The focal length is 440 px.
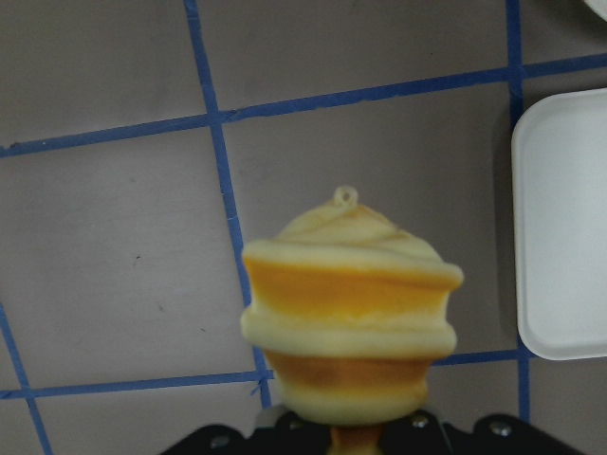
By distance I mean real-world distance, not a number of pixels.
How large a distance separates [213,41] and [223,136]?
0.073 meters

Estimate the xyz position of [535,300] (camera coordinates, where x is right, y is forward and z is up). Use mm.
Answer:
(197, 377, -63)

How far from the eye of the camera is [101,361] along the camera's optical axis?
1.414 feet

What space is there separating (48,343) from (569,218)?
1.598ft

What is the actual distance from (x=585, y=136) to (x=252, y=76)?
264 millimetres

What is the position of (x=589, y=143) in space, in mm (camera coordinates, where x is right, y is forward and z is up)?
(221, 342, 65)

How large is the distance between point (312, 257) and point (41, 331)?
1.393 feet

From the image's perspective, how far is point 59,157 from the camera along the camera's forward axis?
38.1 centimetres

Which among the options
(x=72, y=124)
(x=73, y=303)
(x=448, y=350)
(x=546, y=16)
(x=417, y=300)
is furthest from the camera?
(x=73, y=303)

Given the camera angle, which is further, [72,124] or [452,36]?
[72,124]

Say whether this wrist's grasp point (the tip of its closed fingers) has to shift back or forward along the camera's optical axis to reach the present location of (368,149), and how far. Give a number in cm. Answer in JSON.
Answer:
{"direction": "forward", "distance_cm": 19.9}

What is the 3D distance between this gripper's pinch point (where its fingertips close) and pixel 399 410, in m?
0.060

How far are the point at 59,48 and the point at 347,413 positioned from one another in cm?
38.0

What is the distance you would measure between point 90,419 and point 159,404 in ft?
0.260

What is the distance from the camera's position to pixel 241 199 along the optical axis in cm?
37.8

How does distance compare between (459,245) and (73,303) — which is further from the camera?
(73,303)

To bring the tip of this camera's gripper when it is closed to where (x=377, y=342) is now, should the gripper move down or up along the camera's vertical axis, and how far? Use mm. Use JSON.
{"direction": "up", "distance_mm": 31}

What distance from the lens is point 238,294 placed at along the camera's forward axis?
40.1 cm

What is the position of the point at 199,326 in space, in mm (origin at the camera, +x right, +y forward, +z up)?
(-99, 413, -93)

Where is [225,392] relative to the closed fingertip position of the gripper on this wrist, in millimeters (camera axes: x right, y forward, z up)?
(-90, 269, -103)

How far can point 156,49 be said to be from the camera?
1.153 ft

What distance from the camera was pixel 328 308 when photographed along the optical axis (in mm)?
102

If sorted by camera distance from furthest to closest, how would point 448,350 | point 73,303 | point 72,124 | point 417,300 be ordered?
point 73,303
point 72,124
point 448,350
point 417,300

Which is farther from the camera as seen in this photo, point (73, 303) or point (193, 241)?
point (73, 303)

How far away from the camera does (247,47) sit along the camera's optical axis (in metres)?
0.346

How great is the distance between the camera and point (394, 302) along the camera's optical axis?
104 mm

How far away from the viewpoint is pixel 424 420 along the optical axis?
115 millimetres
